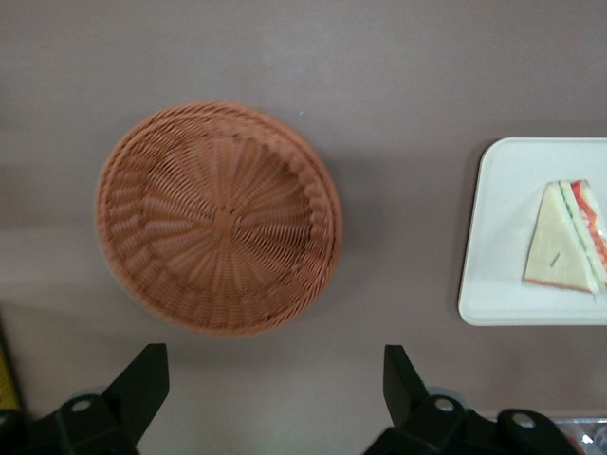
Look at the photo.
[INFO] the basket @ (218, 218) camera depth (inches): 18.9
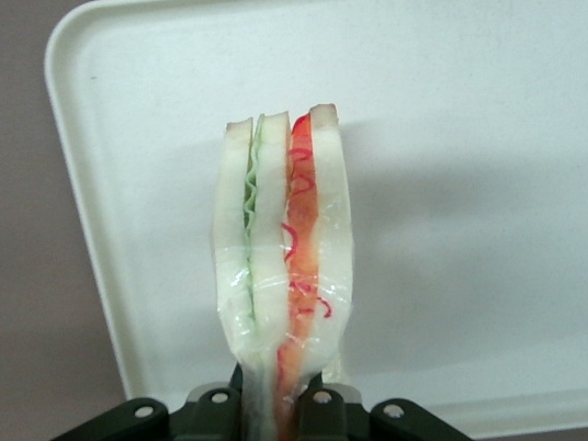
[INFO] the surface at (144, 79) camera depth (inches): 8.8
